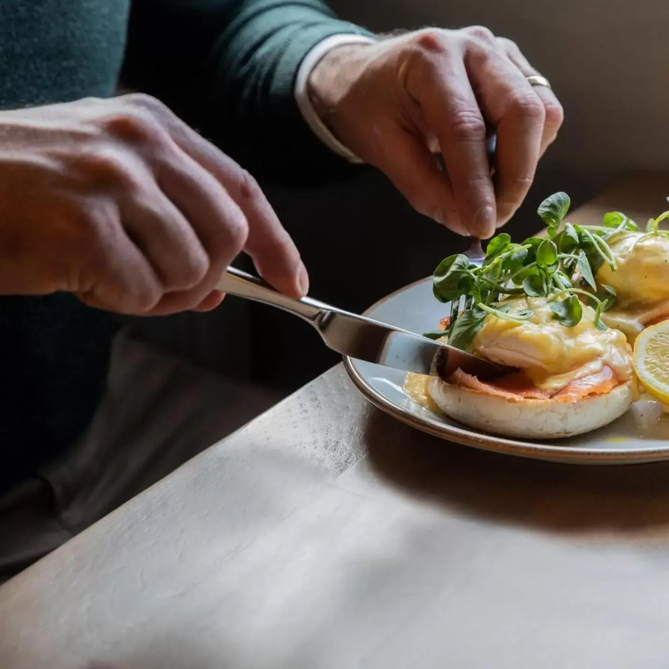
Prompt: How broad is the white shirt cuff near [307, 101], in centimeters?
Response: About 6.8cm

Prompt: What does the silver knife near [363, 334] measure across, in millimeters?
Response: About 21mm

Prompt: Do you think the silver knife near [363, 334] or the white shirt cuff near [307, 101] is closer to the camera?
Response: The silver knife

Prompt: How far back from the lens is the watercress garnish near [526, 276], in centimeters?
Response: About 91.4cm

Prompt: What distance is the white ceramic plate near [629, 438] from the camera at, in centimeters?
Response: About 86.1cm

